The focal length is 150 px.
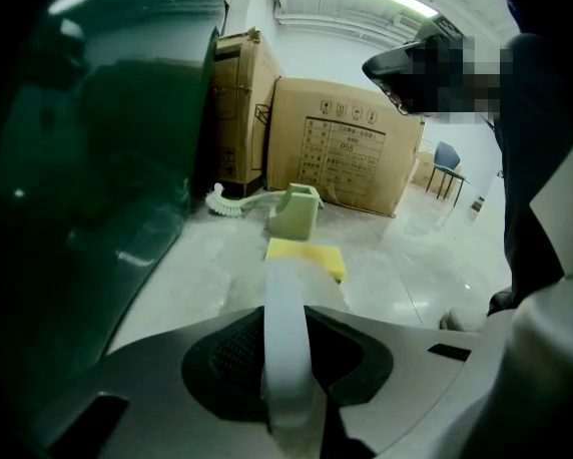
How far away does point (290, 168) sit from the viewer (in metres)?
0.57

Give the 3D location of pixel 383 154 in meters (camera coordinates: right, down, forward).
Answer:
(0.344, -0.267, 0.461)

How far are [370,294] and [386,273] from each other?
8.8 cm

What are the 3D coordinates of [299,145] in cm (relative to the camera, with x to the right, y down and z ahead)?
(4.7, -30.7, 51.8)

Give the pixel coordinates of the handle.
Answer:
(284, 329)

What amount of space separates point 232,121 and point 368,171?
1.592 feet

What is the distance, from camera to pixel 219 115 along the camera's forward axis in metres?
0.38

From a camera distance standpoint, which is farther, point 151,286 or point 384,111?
point 384,111

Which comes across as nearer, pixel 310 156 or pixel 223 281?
pixel 223 281

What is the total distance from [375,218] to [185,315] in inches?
25.04

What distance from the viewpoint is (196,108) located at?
9.31 inches

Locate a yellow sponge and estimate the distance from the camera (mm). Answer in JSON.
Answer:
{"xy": [312, 252], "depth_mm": 287}

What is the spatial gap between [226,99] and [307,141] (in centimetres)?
29.7

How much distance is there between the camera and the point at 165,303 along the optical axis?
18.3 cm

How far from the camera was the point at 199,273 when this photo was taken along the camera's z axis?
24.6 centimetres

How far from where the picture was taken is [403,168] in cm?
46.7

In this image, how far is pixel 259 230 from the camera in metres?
0.38

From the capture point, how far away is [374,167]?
494 millimetres
